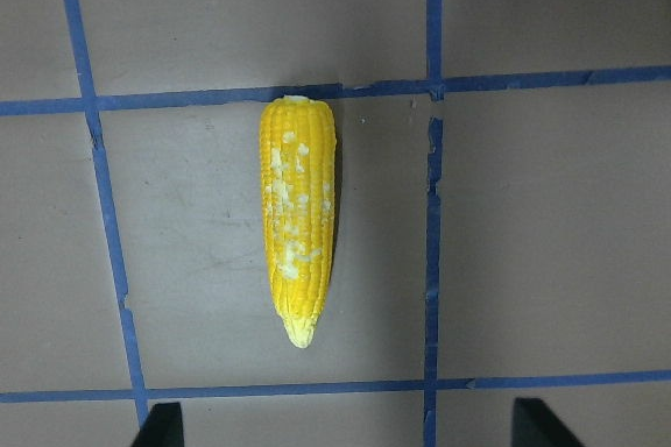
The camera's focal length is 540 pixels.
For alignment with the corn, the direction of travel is left.
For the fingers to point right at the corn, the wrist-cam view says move up.
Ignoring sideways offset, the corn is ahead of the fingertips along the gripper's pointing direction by one hundred ninety-nine millimetres.
